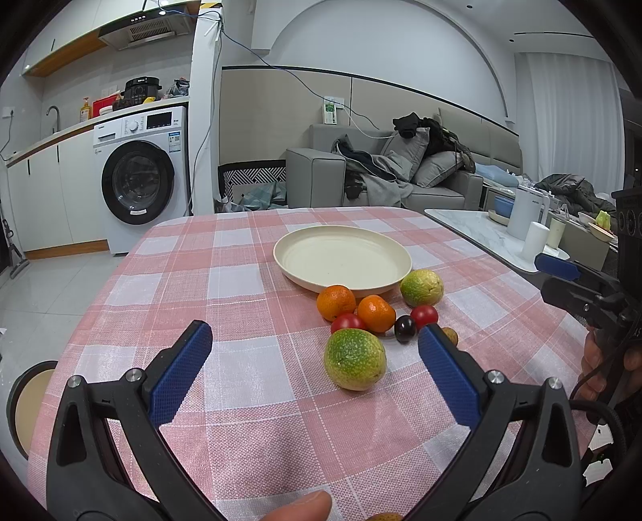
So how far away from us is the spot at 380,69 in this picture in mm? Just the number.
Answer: 1668
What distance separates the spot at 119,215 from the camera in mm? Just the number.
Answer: 1053
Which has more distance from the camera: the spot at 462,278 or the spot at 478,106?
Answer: spot at 478,106
